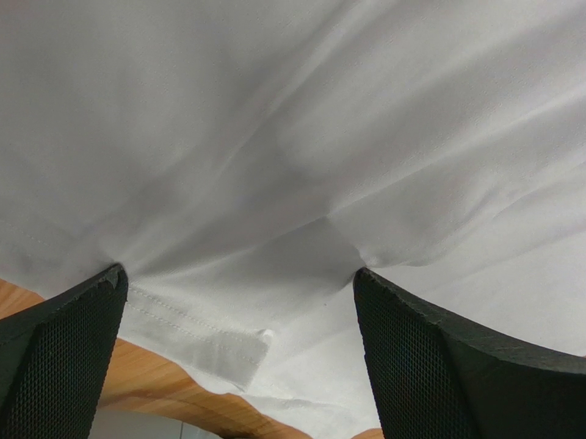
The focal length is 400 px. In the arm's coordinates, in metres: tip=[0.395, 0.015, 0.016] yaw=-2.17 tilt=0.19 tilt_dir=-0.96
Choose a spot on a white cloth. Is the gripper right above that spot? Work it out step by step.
White cloth: pixel (249, 147)
Spot straight below the gripper: (237, 269)
Error right in the image ≈ 0.003 m
Error up in the image ≈ 0.051 m
Image right, in the arm's axes = (cos(yaw), sin(yaw)) = (cos(-2.17), sin(-2.17)) = (-0.564, -0.826)
Image up, in the arm's axes = (-sin(yaw), cos(yaw)) = (0.826, -0.564)
Move = error right * image right + error up * image up = 0.003 * (-0.564, -0.826) + 0.051 * (0.826, -0.564) = (0.040, -0.031) m
New position = tip + move = (0.395, 0.015) + (0.040, -0.031) = (0.435, -0.016) m
Distance to move = sqrt(0.040^2 + (-0.031)^2) = 0.051 m
Lined up (within 0.02 m)? 0.051 >= 0.02, so no
